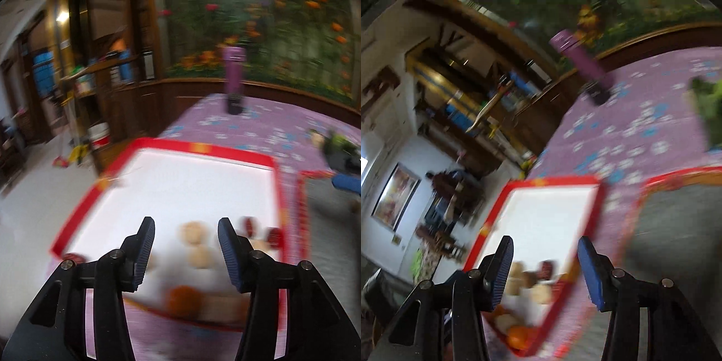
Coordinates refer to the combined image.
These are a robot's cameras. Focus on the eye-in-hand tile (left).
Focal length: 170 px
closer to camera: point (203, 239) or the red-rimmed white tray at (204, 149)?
Point (203, 239)
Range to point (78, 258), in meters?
0.164 meters
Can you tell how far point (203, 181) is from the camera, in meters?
0.261 meters
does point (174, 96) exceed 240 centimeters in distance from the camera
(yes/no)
No
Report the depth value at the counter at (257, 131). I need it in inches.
15.9 inches
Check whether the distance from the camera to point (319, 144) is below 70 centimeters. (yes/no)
Yes
